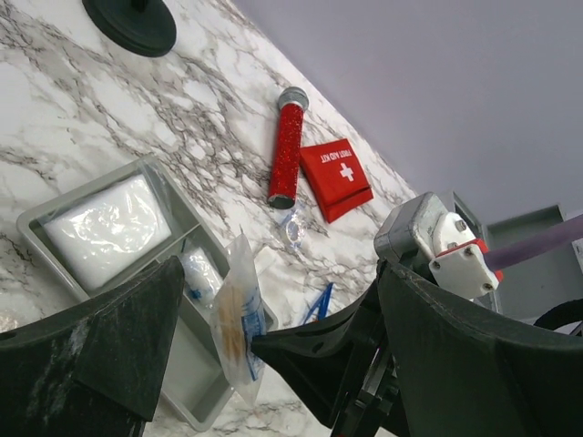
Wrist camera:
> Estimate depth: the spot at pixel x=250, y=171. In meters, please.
0.517 m
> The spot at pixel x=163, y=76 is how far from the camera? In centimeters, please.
46.0 cm
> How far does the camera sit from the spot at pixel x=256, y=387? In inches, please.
11.3 in
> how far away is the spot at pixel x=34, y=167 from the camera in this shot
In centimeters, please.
31.6 cm
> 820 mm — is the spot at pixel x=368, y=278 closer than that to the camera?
Yep
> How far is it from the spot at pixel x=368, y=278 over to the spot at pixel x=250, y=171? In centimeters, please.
29.0 cm
